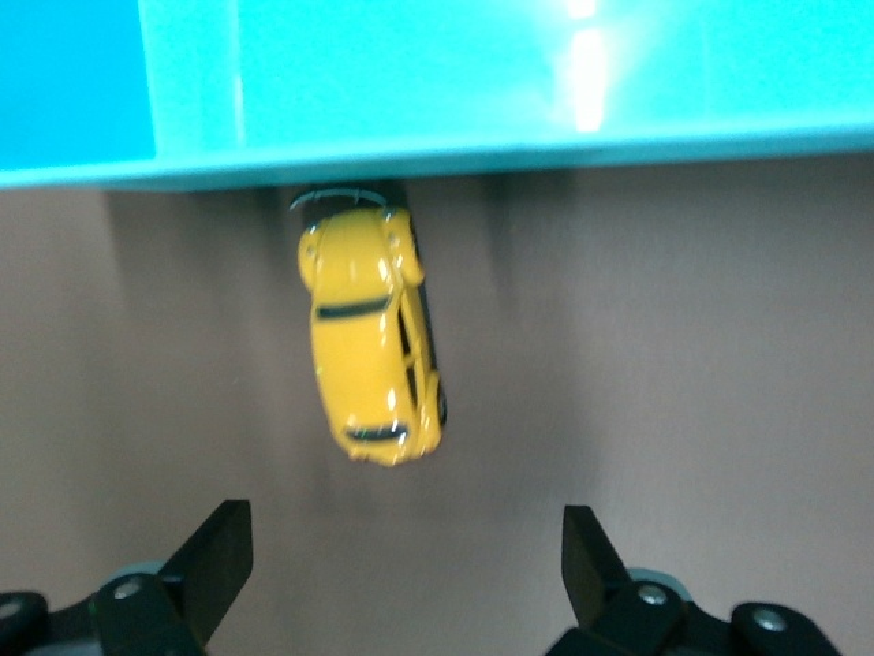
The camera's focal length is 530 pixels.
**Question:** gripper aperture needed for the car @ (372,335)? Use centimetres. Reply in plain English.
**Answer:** The car @ (372,335) is roughly 5.1 centimetres across.

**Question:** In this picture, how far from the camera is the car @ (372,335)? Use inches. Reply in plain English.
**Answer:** The camera is separated from the car @ (372,335) by 8.0 inches.

